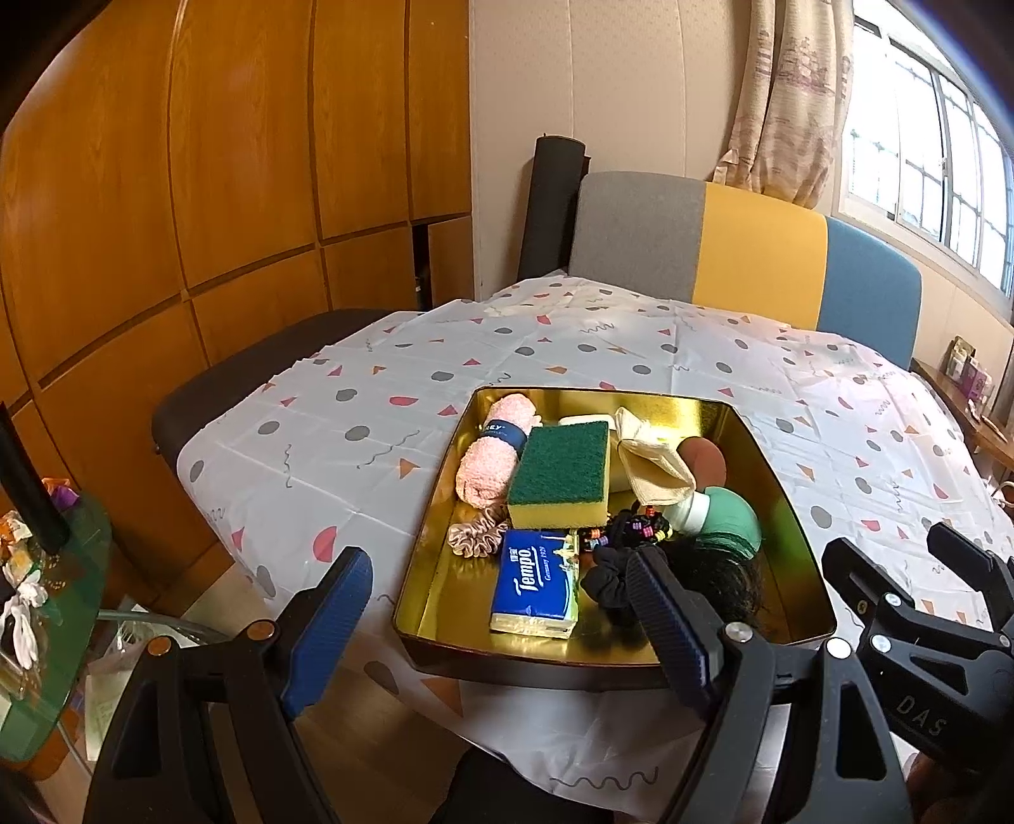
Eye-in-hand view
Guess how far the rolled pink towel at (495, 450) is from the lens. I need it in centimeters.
32.9 cm
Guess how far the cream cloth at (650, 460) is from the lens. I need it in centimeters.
27.6 cm
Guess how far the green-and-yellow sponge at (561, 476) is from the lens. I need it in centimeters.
27.9 cm
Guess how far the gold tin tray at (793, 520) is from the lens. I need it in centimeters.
23.1 cm
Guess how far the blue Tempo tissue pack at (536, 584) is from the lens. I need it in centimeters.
23.4 cm
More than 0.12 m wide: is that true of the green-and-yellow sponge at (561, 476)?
no
